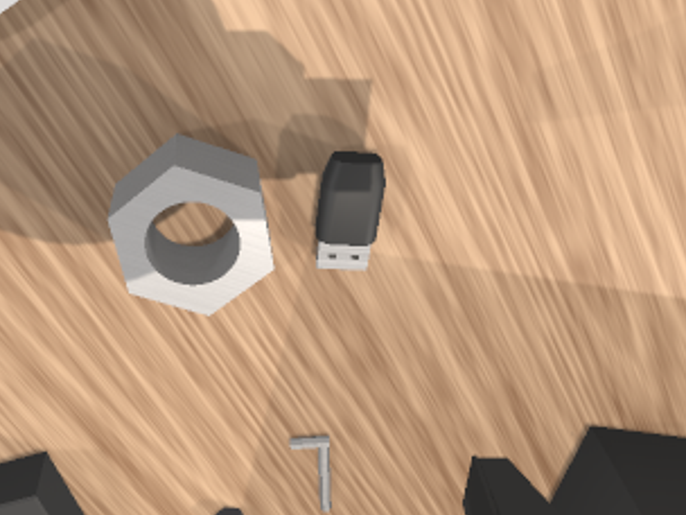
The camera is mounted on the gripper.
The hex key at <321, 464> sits 27.6 cm from the camera.
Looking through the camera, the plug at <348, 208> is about 22.2 cm away.
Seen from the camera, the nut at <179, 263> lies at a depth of 22.3 cm.
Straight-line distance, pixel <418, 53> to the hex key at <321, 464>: 13.6 cm.
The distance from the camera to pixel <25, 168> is 21.3 cm.
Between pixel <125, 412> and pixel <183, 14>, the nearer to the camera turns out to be pixel <183, 14>.
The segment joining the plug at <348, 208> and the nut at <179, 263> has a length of 4.7 cm.
